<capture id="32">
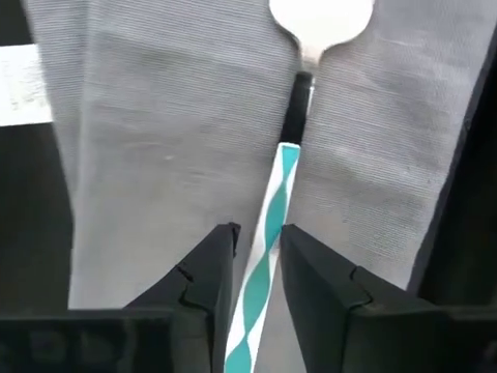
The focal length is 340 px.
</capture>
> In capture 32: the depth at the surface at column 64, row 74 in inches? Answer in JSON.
{"answer_in": 4}
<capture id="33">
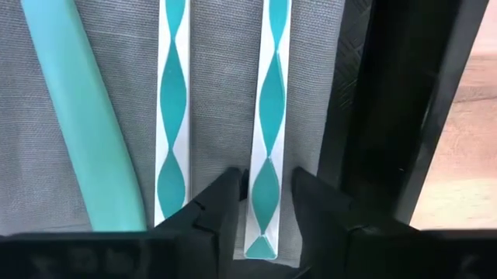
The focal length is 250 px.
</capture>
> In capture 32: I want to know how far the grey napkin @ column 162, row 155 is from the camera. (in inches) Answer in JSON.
{"answer_in": 5}
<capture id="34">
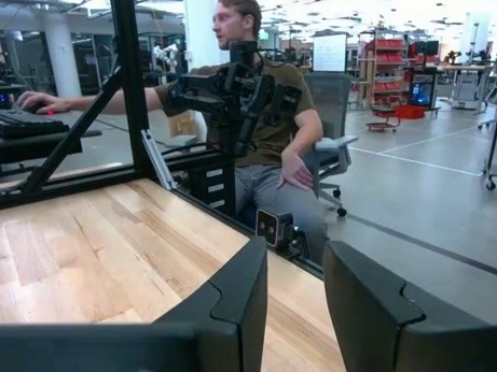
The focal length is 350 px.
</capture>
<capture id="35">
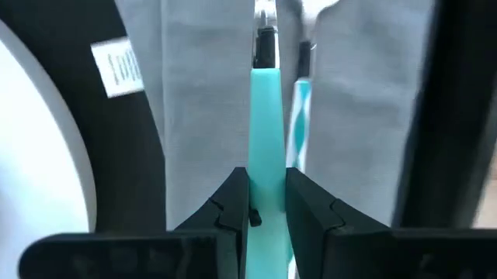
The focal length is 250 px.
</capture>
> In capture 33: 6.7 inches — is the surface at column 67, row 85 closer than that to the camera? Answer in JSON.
{"answer": true}
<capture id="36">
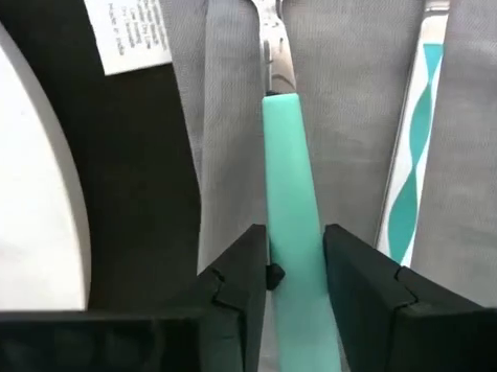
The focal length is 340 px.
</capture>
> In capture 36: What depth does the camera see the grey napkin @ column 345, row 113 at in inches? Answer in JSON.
{"answer_in": 4}
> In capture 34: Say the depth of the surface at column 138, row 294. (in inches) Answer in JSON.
{"answer_in": 16}
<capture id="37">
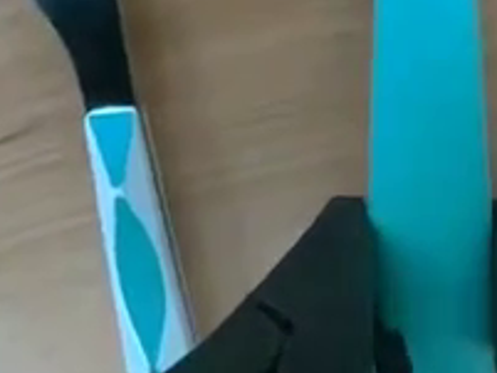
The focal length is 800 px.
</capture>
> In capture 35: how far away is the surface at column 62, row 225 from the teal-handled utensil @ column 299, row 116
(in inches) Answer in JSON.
{"answer_in": 6}
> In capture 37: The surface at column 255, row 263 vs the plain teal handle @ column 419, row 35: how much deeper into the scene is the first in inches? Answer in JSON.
{"answer_in": 1}
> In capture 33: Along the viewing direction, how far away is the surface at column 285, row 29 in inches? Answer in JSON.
{"answer_in": 3}
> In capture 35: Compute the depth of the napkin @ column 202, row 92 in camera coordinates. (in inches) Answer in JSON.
{"answer_in": 5}
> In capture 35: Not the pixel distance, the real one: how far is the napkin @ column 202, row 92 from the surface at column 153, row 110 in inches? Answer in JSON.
{"answer_in": 1}
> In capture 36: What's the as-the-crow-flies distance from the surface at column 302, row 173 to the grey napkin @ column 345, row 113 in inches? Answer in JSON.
{"answer_in": 1}
